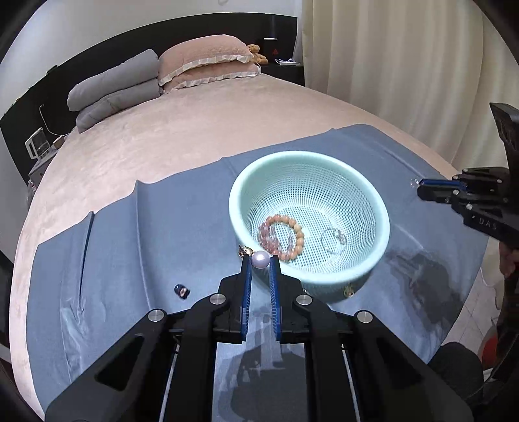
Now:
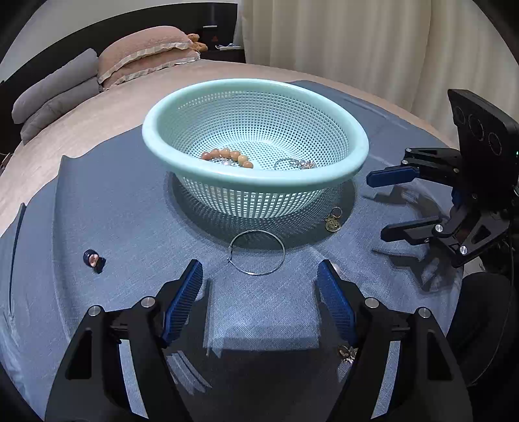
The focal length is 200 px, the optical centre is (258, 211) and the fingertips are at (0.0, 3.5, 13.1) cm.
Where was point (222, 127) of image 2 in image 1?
[283, 191]
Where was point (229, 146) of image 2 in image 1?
[288, 210]
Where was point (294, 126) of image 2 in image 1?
[339, 197]
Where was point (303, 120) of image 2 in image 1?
[347, 195]
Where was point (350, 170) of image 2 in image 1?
[370, 268]
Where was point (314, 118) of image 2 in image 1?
[355, 196]
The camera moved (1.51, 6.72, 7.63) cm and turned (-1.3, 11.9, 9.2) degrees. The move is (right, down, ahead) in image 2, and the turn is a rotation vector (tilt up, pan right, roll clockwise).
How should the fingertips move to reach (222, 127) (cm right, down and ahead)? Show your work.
In image 1: (283, 191)
Lens distortion: too large to triangulate
Depth by eye ≈ 23.5 cm
Right of the camera ≈ -4.6 cm
Down from the camera ≈ -10.6 cm
Offset = (right, down, depth) − fingertips = (-4.6, -10.6, 23.5) − (0.0, 3.5, 13.1) = (-4.6, -14.1, 10.4) cm
Would closing now pinch that exact spot? no
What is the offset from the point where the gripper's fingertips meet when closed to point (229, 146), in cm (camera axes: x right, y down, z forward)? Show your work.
In image 1: (288, 210)
Lens distortion: small
Without the rotation = (288, 210) rotated by (1.3, -11.9, -9.2) degrees = (246, 204)
Shift in y = 204 − 146 = 58 px
Pixels from centre = 204 − 211 = -7 px
Depth = (focal length × move down − pixels from centre × move ahead) / shift = (200 × 6.72 − (-7) × 7.63) / 58 = (1344 − (-53.41)) / 58 = 1397.41 / 58 = 24.1 cm
Right of the camera ≈ -3.6 cm
Down from the camera ≈ -8.1 cm
Offset = (right, down, depth) − fingertips = (-3.6, -8.1, 24.1) − (0.0, 3.5, 13.1) = (-3.6, -11.6, 11.0) cm
Would closing now pinch that exact spot? no
